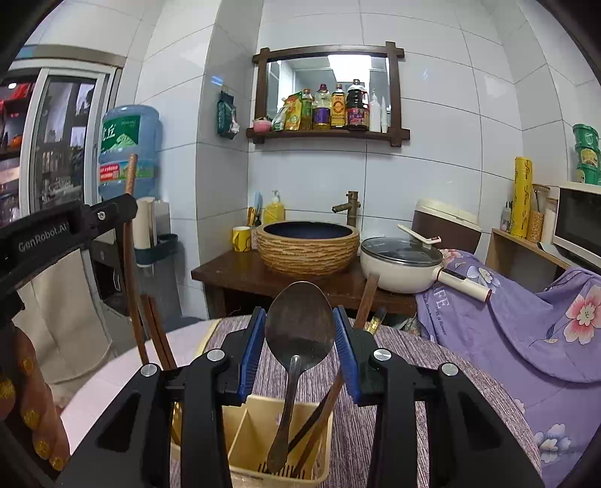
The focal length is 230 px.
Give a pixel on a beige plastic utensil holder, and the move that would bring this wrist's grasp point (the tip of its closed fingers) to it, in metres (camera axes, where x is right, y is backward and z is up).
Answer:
[244,443], offset (-0.051, -0.022, -0.135)

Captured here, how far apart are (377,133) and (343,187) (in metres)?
0.304

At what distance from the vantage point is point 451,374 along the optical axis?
6.3 centimetres

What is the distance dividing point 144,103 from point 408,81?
1279 mm

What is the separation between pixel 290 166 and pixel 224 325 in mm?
838

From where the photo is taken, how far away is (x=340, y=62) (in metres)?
0.849

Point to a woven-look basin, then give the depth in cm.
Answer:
[308, 252], 70.0 cm

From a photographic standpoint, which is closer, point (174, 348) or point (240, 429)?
point (240, 429)

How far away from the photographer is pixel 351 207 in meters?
0.956

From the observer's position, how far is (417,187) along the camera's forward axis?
3.059 ft

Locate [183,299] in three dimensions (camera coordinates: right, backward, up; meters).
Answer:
(-0.545, -0.963, -0.217)

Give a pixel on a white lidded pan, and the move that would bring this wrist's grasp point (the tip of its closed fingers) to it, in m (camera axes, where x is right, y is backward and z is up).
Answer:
(402, 267), offset (0.287, -0.477, -0.003)

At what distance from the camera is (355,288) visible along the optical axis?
2.323ft

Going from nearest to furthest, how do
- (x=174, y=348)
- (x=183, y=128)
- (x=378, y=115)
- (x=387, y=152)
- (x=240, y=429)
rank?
(x=240, y=429) < (x=174, y=348) < (x=183, y=128) < (x=378, y=115) < (x=387, y=152)

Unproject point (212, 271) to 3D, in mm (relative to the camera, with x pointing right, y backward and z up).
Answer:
(-328, -816, -68)

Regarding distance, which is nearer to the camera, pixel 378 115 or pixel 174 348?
pixel 174 348

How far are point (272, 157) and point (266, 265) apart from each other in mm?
564

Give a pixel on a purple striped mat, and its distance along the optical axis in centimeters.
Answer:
[444, 350], 39.6 centimeters

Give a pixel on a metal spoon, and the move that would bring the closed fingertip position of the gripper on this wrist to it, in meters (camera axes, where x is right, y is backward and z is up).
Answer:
[301, 338], offset (-0.001, 0.019, -0.006)

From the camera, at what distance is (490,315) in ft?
1.530

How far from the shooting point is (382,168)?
3.136 feet

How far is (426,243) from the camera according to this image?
667 mm

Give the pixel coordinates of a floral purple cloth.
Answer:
[526,330]
